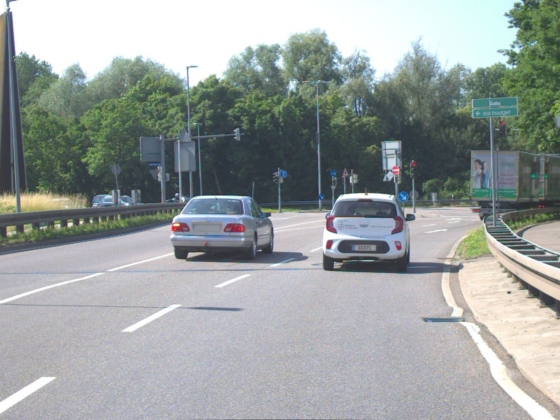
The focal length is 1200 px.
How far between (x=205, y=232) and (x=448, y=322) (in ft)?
37.8

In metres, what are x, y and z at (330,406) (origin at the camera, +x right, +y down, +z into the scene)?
(0.36, 1.37, 8.42)

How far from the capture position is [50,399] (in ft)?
28.1

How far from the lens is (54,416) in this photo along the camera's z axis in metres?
7.98

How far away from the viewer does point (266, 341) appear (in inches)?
480

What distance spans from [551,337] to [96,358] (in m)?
4.33

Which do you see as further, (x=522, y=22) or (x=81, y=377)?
(x=522, y=22)

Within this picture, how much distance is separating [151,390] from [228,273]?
491 inches

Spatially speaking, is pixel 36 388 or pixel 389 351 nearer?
pixel 36 388

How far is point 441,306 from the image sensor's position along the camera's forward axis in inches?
625

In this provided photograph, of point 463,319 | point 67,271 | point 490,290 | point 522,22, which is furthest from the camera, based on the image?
point 522,22

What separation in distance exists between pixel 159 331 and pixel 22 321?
1859 mm

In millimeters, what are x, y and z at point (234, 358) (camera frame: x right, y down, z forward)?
(-412, 1343, 10899)

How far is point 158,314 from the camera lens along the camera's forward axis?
14338 mm

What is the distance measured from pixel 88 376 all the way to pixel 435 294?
29.1ft

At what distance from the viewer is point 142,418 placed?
8.00 m

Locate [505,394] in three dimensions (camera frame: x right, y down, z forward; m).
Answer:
(1.67, 1.35, 8.88)

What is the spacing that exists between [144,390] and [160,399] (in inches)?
9.4

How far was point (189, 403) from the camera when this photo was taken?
8503 mm

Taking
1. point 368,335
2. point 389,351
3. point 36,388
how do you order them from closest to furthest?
1. point 36,388
2. point 389,351
3. point 368,335

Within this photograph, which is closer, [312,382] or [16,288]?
[312,382]

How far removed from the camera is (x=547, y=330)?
39.6 ft

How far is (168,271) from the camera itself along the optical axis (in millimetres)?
22010
